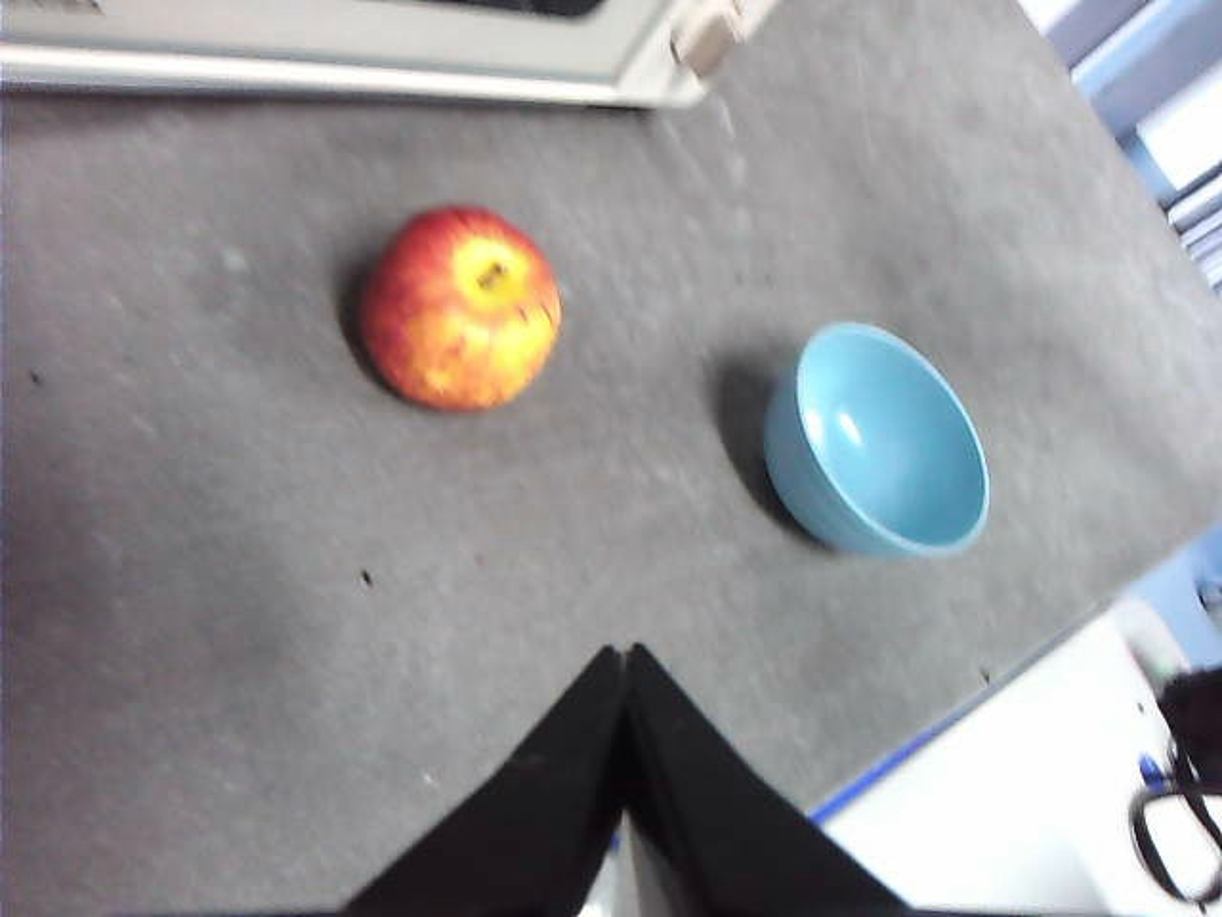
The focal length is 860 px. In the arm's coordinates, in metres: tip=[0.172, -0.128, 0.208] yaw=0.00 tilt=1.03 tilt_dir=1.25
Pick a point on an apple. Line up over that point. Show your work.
Apple: pixel (461, 304)
Going straight down, the gripper lands at: (334, 873)
Gap right in the picture: about -0.003 m
Gap up in the picture: about 0.172 m
Picture right, in the arm's axes = (cos(yaw), sin(yaw)) = (cos(0.00), sin(0.00)) = (1.000, 0.000)
Picture up, in the arm's axes = (-sin(yaw), cos(yaw)) = (0.000, 1.000)
Move = gap right * picture right + gap up * picture up = -0.003 * (1.000, 0.000) + 0.172 * (0.000, 1.000) = (-0.003, 0.172) m
Goal = tip + move = (0.172, -0.128) + (-0.003, 0.172) = (0.169, 0.044) m
Distance to move = sqrt((-0.003)^2 + 0.172^2) = 0.172 m
Lined up before the move (within 0.02 m)? 0.172 >= 0.02, so no
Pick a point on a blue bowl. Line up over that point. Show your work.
Blue bowl: pixel (871, 447)
Going straight down, the gripper lands at: (334, 873)
Gap right in the picture: about 0.247 m
Gap up in the picture: about 0.226 m
Picture right, in the arm's axes = (cos(yaw), sin(yaw)) = (cos(0.00), sin(0.00)) = (1.000, 0.000)
Picture up, in the arm's axes = (-sin(yaw), cos(yaw)) = (0.000, 1.000)
Move = gap right * picture right + gap up * picture up = 0.247 * (1.000, 0.000) + 0.226 * (0.000, 1.000) = (0.247, 0.226) m
Goal = tip + move = (0.172, -0.128) + (0.247, 0.226) = (0.419, 0.098) m
Distance to move = sqrt(0.247^2 + 0.226^2) = 0.335 m
Lined up before the move (within 0.02 m)? 0.335 >= 0.02, so no
